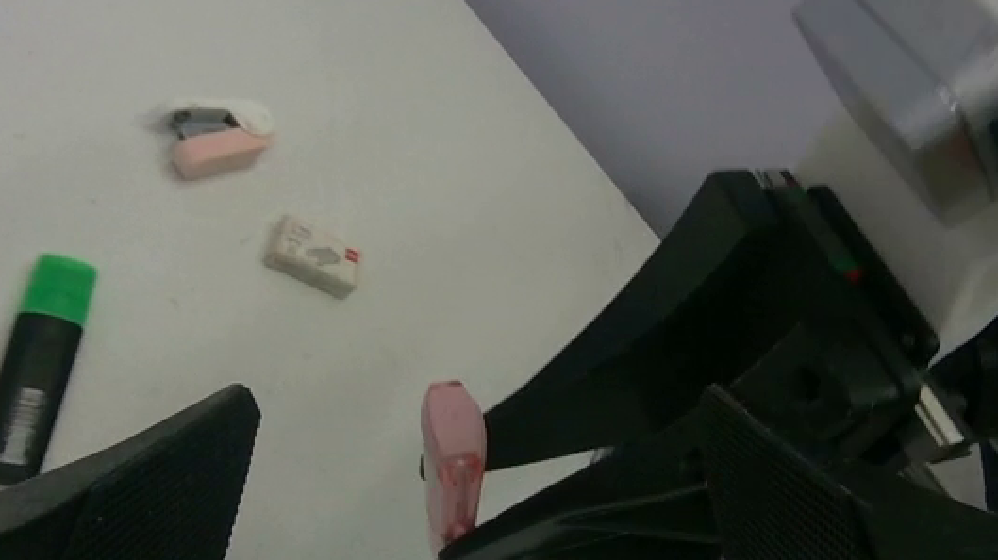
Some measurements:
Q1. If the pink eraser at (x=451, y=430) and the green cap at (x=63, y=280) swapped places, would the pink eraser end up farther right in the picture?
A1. no

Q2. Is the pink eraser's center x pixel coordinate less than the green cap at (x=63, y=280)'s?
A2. no

